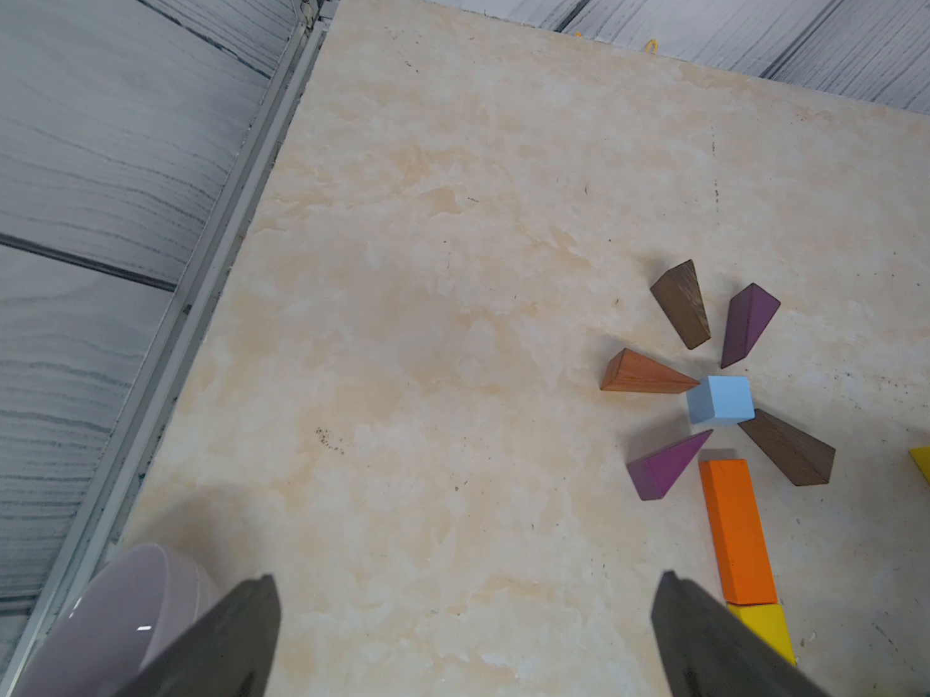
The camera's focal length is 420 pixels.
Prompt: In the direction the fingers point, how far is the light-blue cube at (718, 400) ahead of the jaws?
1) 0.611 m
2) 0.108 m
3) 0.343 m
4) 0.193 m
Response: 4) 0.193 m

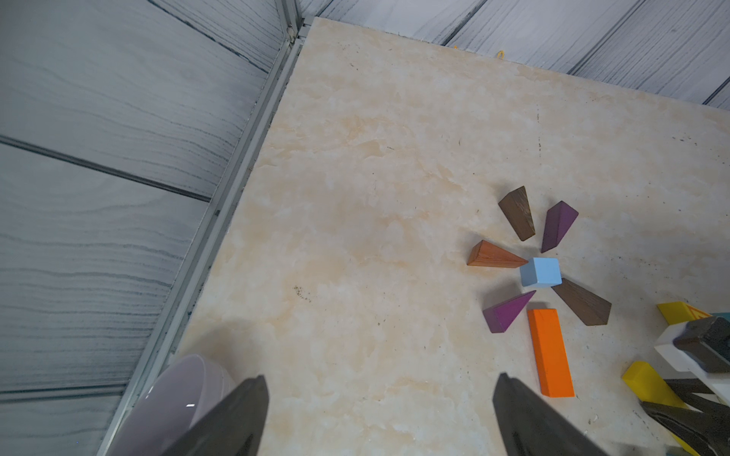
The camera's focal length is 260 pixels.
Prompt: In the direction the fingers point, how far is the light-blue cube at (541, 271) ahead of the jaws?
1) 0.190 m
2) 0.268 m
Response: 1) 0.190 m

